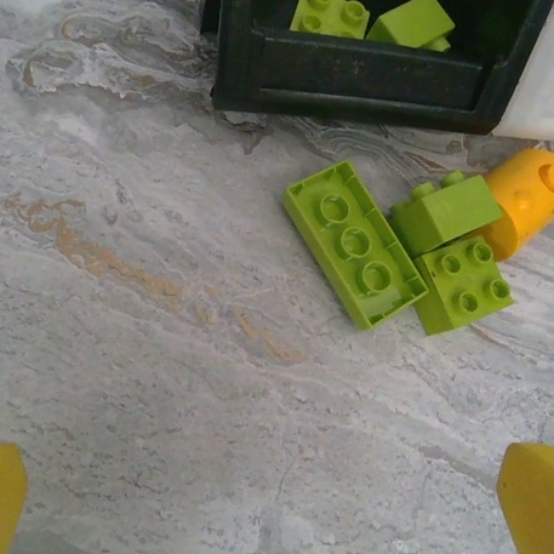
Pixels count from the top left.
If the arms must not cross, with one working from the image's left and the other from its right, which object goes to the right arm, the square lime green four-stud brick at pixel <420, 23> or the orange-yellow cylinder at pixel <535, 184>?
(1) the orange-yellow cylinder
(2) the square lime green four-stud brick
=> (1) the orange-yellow cylinder
In a 180-degree rotated copy of this photo, is the gripper to the left of the orange-yellow cylinder at pixel <535, 184>?
(1) no
(2) yes
=> (1) no
Suppose the lens faces north horizontally: is the square lime green four-stud brick at pixel <420, 23> more to the west or east of the image centre?
(1) east
(2) west
=> (1) east
If you scatter-plot the objects' pixel coordinates on matplotlib's default y-up axes without inverting them, which of the orange-yellow cylinder at pixel <535, 184> or the square lime green four-stud brick at pixel <420, 23> is plotted lower?
(1) the square lime green four-stud brick
(2) the orange-yellow cylinder
=> (1) the square lime green four-stud brick
